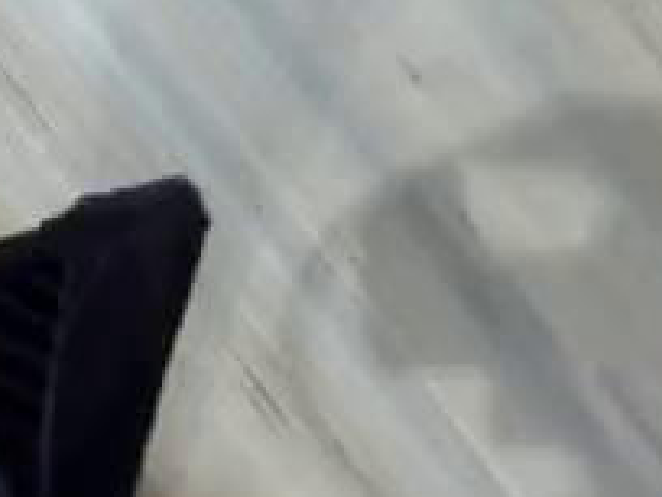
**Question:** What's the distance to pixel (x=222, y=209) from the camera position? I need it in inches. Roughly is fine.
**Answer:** Approx. 19 inches

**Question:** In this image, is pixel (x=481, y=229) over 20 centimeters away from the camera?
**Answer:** Yep

